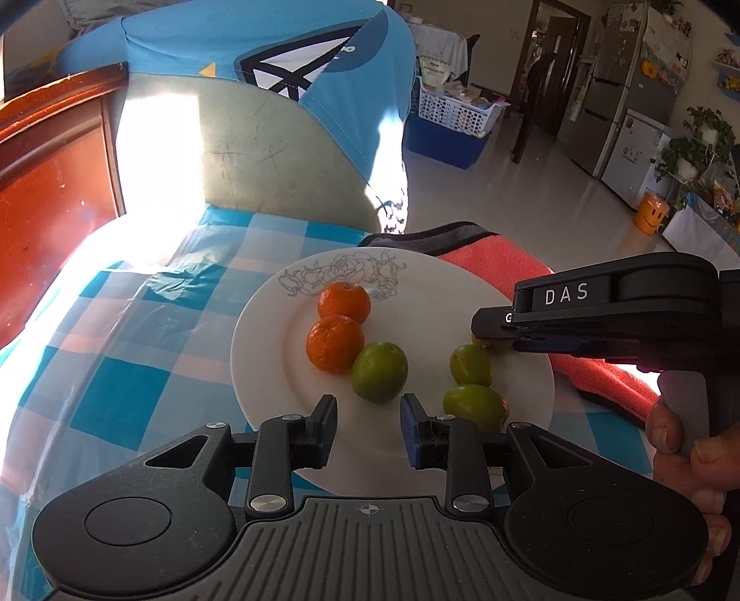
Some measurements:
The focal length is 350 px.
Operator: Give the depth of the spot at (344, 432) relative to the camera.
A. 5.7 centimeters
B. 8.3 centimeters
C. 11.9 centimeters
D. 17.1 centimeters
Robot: D
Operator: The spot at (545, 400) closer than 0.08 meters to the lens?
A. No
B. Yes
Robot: A
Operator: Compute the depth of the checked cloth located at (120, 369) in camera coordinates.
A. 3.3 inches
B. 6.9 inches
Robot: B
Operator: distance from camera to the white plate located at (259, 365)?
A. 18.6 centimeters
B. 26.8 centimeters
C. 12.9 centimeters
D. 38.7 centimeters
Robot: A
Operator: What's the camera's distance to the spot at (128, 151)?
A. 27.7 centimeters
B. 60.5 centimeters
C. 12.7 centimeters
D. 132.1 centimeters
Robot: A
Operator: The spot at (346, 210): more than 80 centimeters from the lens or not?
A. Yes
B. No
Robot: B
